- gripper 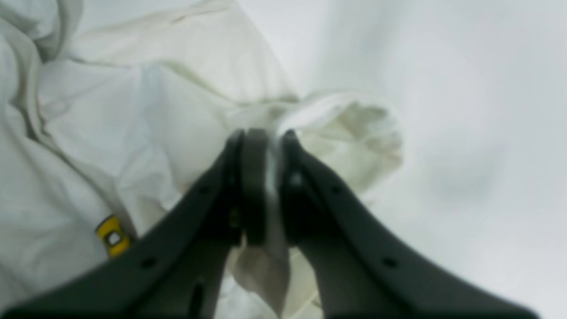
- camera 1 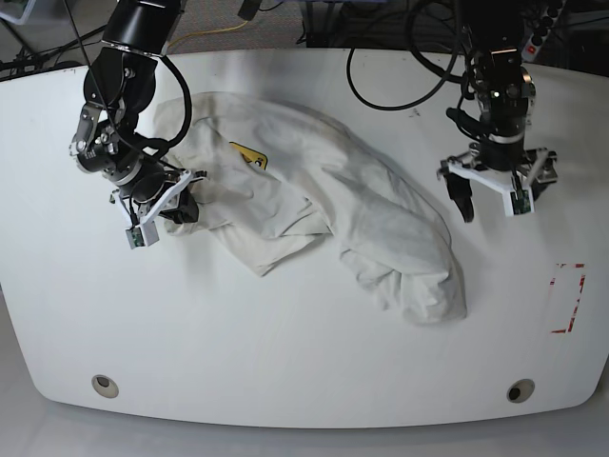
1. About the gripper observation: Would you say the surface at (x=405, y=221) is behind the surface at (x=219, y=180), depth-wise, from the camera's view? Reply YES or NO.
YES
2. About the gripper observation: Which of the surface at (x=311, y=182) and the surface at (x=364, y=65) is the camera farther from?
The surface at (x=364, y=65) is more distant.
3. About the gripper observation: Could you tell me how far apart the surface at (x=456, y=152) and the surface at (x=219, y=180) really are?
I'd say 161 millimeters.
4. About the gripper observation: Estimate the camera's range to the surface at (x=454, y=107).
Close to 184 millimeters.
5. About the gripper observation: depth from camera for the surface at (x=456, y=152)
Estimated at 181 millimeters.
